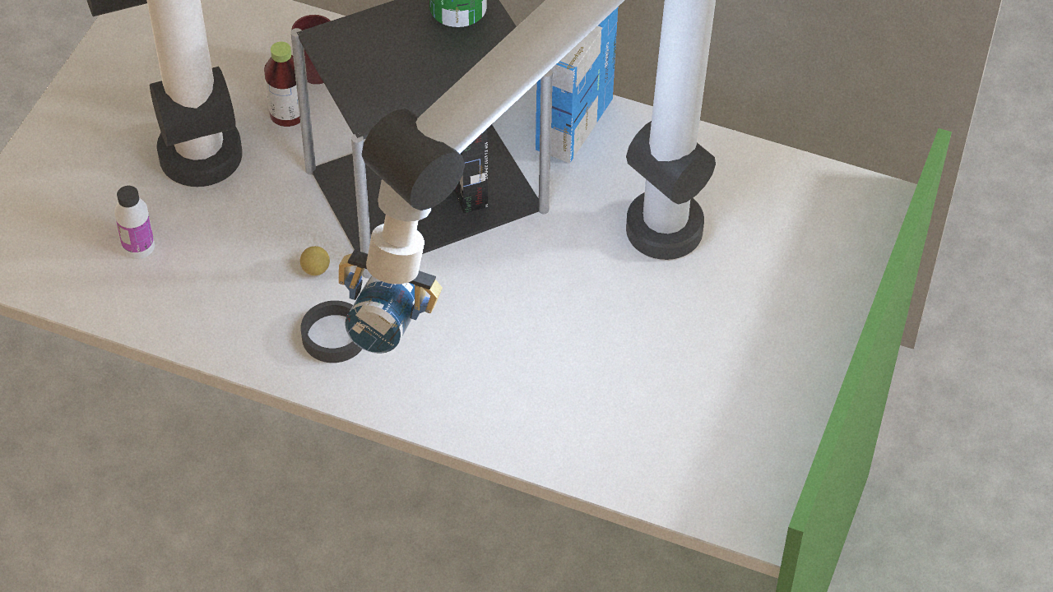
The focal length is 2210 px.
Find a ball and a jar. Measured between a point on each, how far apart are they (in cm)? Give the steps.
Ball: pixel (314, 261), depth ~ 316.7 cm
Jar: pixel (380, 315), depth ~ 278.2 cm
Offset across the image ~ 14.1 cm
Depth offset = 316.7 - 278.2 = 38.5 cm
Distance = sqrt(offset across the image**2 + depth offset**2) = sqrt(14.1**2 + 38.5**2) = 41.0 cm
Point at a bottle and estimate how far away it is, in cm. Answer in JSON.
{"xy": [281, 85], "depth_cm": 330.2}
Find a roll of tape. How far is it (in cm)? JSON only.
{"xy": [323, 351], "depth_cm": 308.8}
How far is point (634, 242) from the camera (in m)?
3.222
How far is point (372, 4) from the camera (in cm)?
396.4
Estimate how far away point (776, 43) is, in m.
3.656
